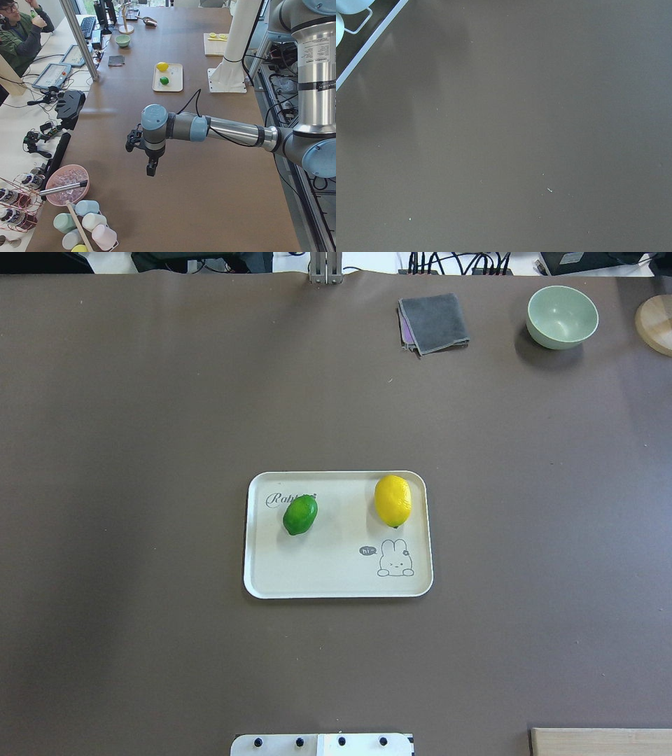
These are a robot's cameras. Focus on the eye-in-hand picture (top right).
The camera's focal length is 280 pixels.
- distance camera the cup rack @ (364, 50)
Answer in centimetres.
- I'd say 40.6 cm.
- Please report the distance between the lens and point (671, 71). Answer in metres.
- 0.394 m, roughly.
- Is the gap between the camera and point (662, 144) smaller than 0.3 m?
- no
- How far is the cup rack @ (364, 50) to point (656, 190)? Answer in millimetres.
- 467 mm
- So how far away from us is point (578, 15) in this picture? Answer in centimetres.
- Somewhere near 40.1 cm.
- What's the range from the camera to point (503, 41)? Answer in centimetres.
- Close to 40.4 cm.
